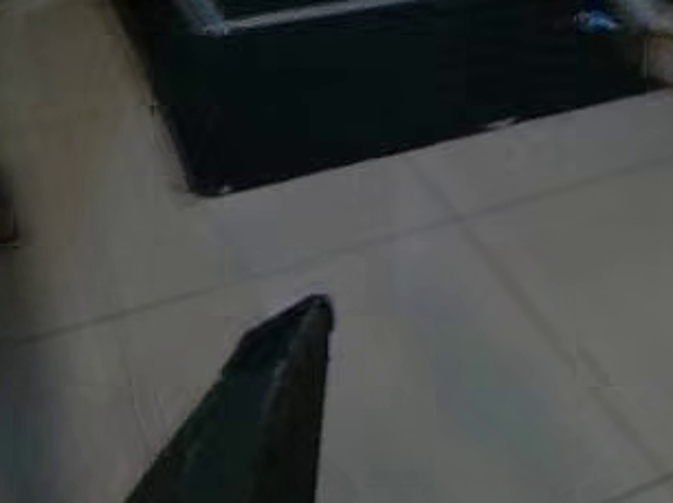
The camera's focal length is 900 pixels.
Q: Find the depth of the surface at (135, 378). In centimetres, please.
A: 116.3 centimetres.
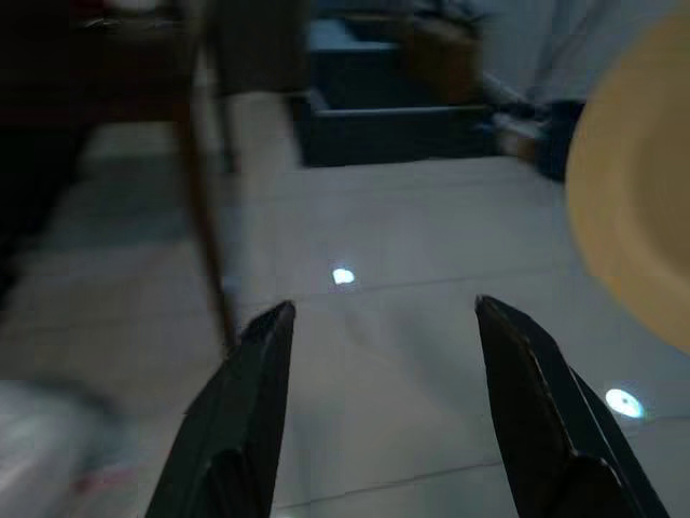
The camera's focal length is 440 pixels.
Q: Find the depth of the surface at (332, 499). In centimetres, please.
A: 83.9 centimetres.
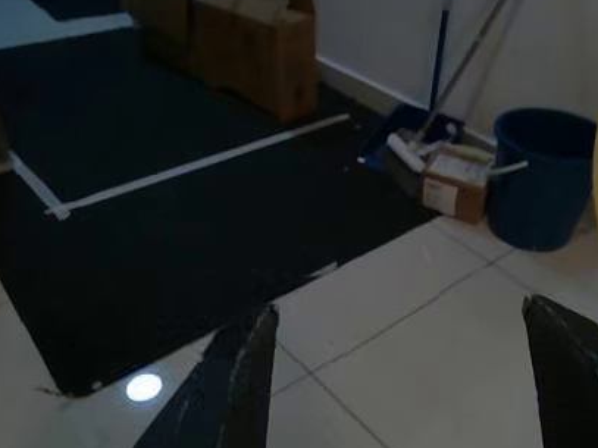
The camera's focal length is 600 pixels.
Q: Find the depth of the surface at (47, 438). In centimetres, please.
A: 98.7 centimetres.
